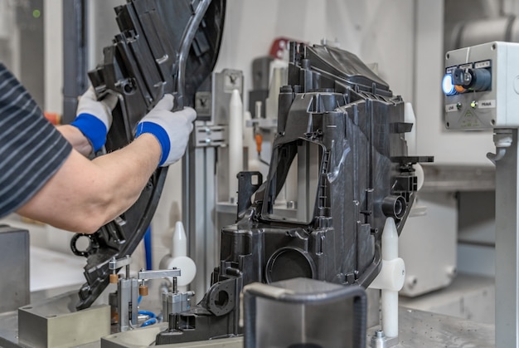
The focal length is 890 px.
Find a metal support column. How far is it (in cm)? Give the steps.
Location: (201, 213)
Endpoints: (199, 147), (201, 298)
Apparent size = sqrt((201 - 199)^2 + (298 - 147)^2) = 151 px
Real size: about 28.7 cm
Distance = focal length * real size / apparent size = 890 * 28.7 / 151 = 169.2 cm
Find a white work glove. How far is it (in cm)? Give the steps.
Location: (168, 129)
Endpoints: (163, 96), (173, 162)
Apparent size = sqrt((173 - 163)^2 + (162 - 96)^2) = 67 px
Real size: about 10.8 cm
Distance = focal length * real size / apparent size = 890 * 10.8 / 67 = 143.5 cm
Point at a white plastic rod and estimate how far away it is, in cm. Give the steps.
Location: (390, 293)
Endpoints: (390, 218), (390, 336)
Apparent size = 336 - 218 = 118 px
Real size: about 18.3 cm
Distance = focal length * real size / apparent size = 890 * 18.3 / 118 = 138.0 cm
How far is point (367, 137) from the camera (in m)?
1.353
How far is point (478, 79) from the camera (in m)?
1.265
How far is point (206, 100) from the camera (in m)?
1.664
